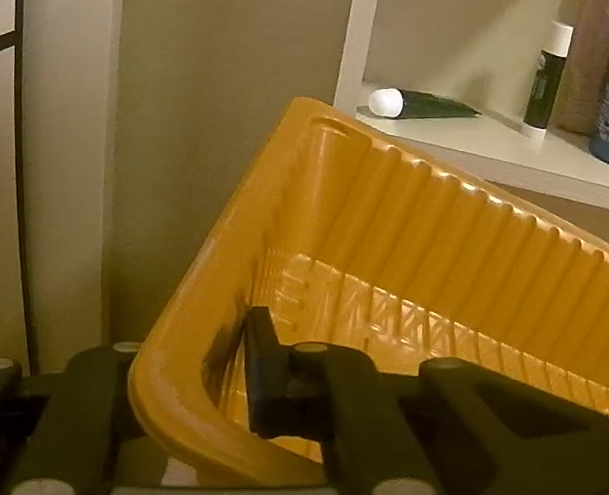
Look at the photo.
Estimate how far from the lens the spot at pixel x=266, y=173 is. Give it in m. Answer: ~0.193 m
Can you see whether the spot at pixel x=250, y=232 or the spot at pixel x=21, y=188 is farther from the camera? Answer: the spot at pixel x=21, y=188
Please report the distance between the lens and the spot at pixel x=192, y=83. Give it in m. Answer: ~0.409 m
How far away from the viewer does the spot at pixel x=242, y=21 sit? Give it in m. Answer: ~0.383 m
What's the distance to the spot at pixel x=155, y=241 from the camera position? Give it in m. Answer: ~0.478 m
From the camera, how far is the spot at pixel x=404, y=193? Give it in m. Answer: ~0.265 m
